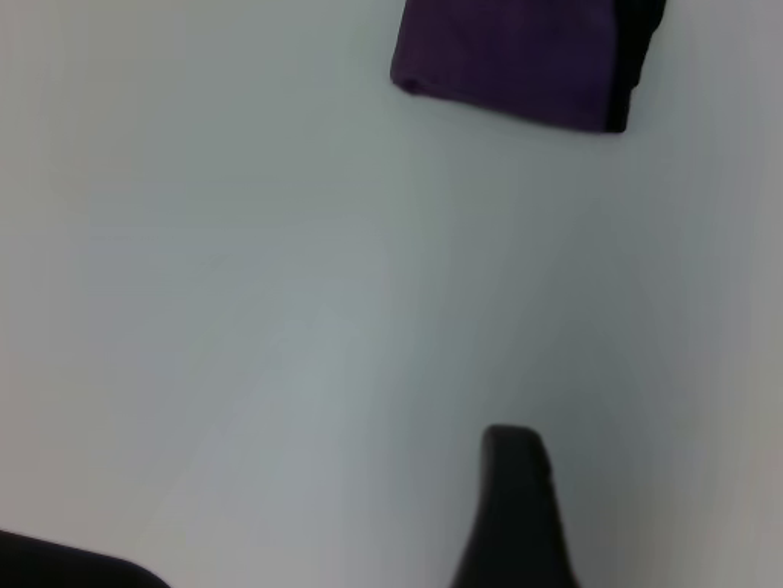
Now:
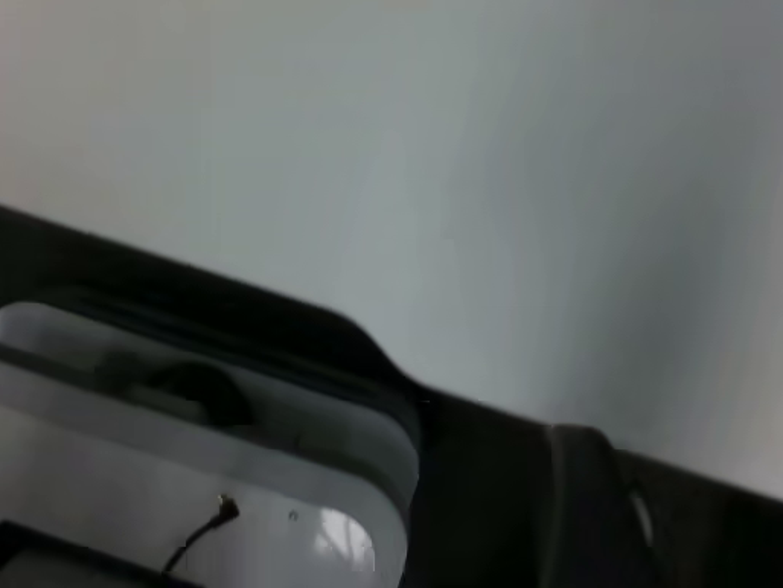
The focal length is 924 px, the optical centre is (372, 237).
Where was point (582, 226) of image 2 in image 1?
[423, 408]
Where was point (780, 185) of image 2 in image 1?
[633, 343]
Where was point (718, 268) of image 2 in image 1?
[582, 446]
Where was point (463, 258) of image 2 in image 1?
[288, 460]
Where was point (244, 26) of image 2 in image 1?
[18, 209]
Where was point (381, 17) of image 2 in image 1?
[177, 190]
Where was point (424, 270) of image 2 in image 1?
[241, 480]
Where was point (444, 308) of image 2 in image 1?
[268, 527]
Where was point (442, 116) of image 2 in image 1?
[252, 293]
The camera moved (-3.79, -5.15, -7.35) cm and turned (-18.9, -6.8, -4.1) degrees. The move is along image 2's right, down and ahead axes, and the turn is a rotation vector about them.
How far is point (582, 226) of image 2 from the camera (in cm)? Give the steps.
In image 1: (423, 408)
Lens distortion: small
With the camera's turn undone = (423, 408) rotated by (18.9, 6.8, 4.1) degrees = (533, 108)
Disparity in y = 108 - 226 = -118 px
Pixels from centre = 108 - 237 = -129 px
Depth = (focal length × move down - pixels from centre × move ahead) / disparity = (924 × (-5.15) - (-129) × (-7.35)) / (-118) = (-4758.6 - 948.15) / (-118) = -5706.75 / (-118) = 48.4 cm
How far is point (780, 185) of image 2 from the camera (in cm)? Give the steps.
In image 1: (633, 343)
Lens distortion: small
With the camera's turn undone = (633, 343) rotated by (18.9, 6.8, 4.1) degrees = (764, 56)
Disparity in y = 56 - 185 = -129 px
Pixels from centre = 56 - 237 = -181 px
Depth = (focal length × move down - pixels from centre × move ahead) / disparity = (924 × (-5.15) - (-181) × (-7.35)) / (-129) = (-4758.6 - 1330.35) / (-129) = -6088.95 / (-129) = 47.2 cm
